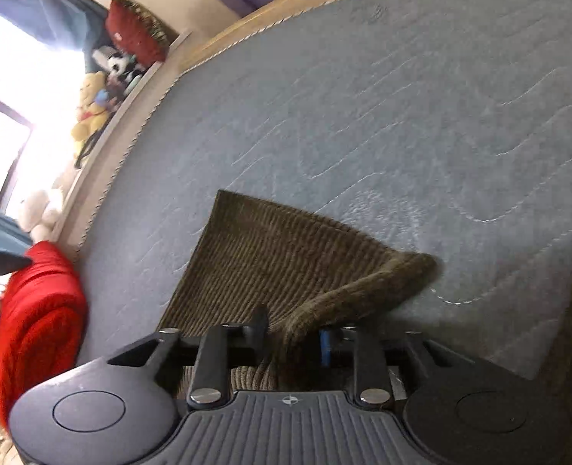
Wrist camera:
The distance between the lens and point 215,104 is 52.6cm.
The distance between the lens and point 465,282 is 13.1cm.
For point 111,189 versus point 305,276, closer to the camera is point 305,276.
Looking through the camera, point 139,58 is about 100.1cm away.
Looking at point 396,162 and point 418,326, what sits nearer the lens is point 418,326.
